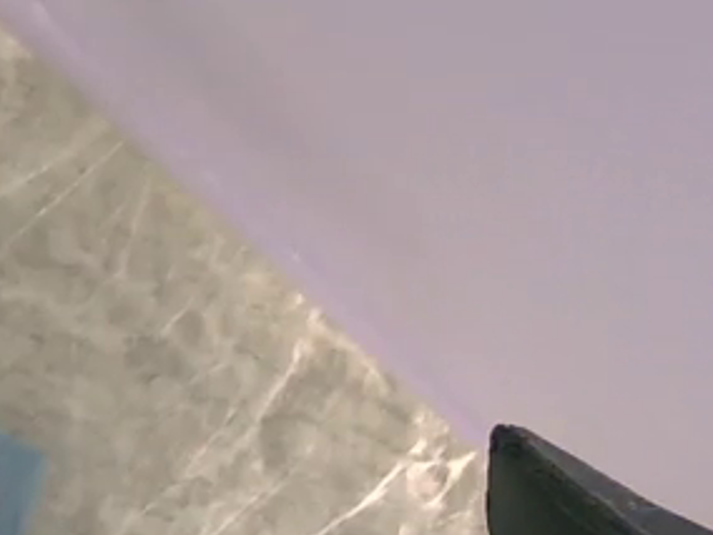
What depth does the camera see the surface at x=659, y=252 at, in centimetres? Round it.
Approximately 27 cm.

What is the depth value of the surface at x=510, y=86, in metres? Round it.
Approximately 0.24 m.

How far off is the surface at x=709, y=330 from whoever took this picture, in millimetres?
Approximately 292 mm.

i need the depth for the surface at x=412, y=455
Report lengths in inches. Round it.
Approximately 15 in.

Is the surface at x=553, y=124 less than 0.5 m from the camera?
Yes.

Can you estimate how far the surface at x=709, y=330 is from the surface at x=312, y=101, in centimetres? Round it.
Approximately 13 cm.

